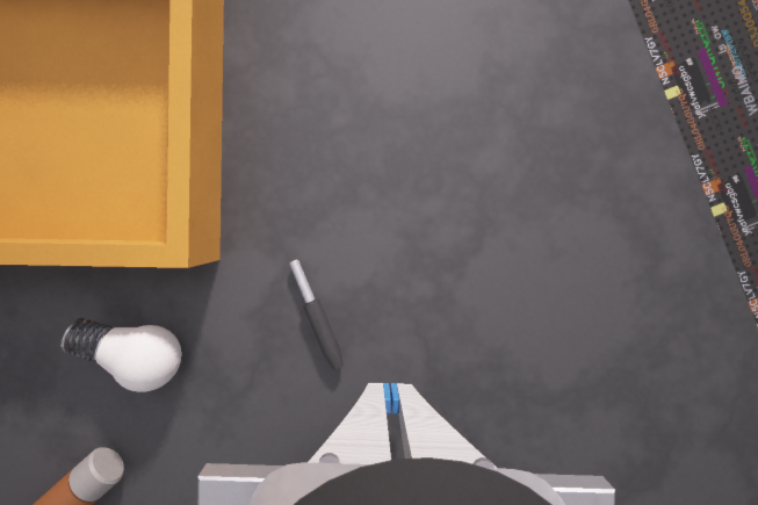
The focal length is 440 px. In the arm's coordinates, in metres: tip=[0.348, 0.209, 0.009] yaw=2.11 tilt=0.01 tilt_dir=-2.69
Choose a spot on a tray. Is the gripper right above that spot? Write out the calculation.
Tray: at (47, 106)
Going straight down, the gripper lands at: (387, 377)
Error right in the image ≈ -0.140 m
Error up in the image ≈ 0.106 m
Image right, in the arm's axes = (cos(yaw), sin(yaw)) = (cos(2.11), sin(2.11)) = (-0.513, 0.858)
Image up, in the arm's axes = (-sin(yaw), cos(yaw)) = (-0.858, -0.513)
Move = error right * image right + error up * image up = -0.140 * (-0.513, 0.858) + 0.106 * (-0.858, -0.513) = (-0.019, -0.174) m
Goal = tip + move = (0.348, 0.209) + (-0.019, -0.174) = (0.329, 0.035) m
Distance to move = sqrt((-0.019)^2 + (-0.174)^2) = 0.175 m
Lined up (within 0.02 m)? 0.175 >= 0.02, so no
